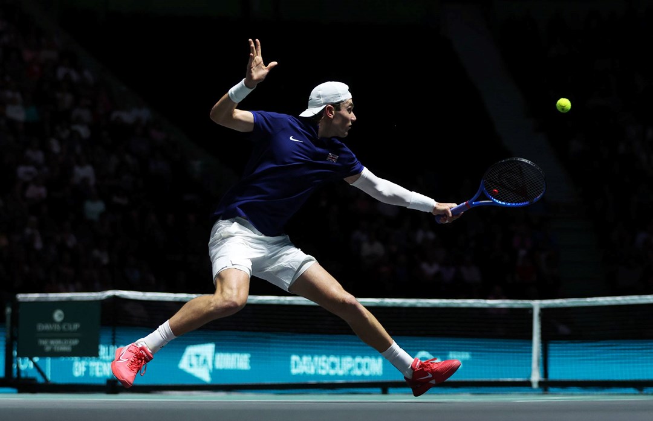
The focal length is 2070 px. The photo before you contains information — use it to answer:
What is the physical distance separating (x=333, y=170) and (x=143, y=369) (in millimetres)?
1551

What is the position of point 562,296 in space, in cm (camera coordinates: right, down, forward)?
(302, 111, 2658)

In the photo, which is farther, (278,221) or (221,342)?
(221,342)

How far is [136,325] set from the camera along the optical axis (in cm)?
1753

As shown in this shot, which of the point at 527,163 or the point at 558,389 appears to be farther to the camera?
the point at 558,389

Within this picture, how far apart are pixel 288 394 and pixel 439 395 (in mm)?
1445

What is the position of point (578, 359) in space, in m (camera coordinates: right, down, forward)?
(2.20, 1.30, 18.05)

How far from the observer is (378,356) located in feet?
58.8

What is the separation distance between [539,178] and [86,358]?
625 centimetres

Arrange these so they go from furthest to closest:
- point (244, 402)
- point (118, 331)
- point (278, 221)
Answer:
point (118, 331), point (244, 402), point (278, 221)

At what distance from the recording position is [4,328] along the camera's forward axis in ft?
60.9

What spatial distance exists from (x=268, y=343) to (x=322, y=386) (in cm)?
84

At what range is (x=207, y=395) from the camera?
1691cm

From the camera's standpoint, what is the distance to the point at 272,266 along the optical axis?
1101cm

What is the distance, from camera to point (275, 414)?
1112 cm

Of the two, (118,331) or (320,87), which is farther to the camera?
(118,331)

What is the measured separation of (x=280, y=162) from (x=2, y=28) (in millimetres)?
20744

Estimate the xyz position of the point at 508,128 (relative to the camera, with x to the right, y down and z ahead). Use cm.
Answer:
(310, -139, 3528)

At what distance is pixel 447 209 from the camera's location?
11.7 metres

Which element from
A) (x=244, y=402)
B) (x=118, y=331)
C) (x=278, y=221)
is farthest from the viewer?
(x=118, y=331)

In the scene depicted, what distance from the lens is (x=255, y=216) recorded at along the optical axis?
1087 centimetres

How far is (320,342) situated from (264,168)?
7.28 m

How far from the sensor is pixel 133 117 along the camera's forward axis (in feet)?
101
